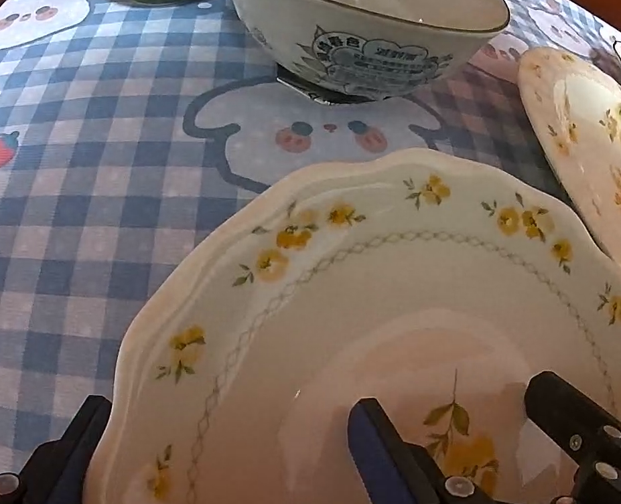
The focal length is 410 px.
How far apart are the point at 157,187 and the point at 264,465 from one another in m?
0.110

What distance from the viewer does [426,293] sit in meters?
0.143

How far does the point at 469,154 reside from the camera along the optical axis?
195 mm

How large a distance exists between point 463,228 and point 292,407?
0.289 feet

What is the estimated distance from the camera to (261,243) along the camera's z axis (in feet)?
0.378

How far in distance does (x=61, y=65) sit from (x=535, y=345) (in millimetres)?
263

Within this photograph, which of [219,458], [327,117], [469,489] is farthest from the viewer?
[327,117]

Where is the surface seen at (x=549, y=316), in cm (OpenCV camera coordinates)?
(10.0, 2.3, 14.9)

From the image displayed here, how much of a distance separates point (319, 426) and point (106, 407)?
0.208ft

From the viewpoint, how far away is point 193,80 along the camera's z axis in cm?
18.3

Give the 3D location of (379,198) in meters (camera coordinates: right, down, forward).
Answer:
(0.023, -0.018, 0.133)

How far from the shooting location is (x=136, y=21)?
20.3cm

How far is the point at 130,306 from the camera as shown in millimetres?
130

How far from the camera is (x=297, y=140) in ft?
0.577

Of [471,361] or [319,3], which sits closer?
[319,3]

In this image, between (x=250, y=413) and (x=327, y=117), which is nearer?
(x=250, y=413)

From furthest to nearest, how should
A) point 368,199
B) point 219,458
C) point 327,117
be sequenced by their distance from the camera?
point 327,117, point 368,199, point 219,458

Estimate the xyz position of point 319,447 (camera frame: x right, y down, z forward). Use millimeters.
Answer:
(5, 59, 116)

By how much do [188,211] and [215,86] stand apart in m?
0.073

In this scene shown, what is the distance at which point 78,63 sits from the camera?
180mm

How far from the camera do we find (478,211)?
0.144 metres

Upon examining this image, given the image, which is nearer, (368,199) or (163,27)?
(368,199)

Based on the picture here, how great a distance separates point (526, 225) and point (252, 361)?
114 millimetres
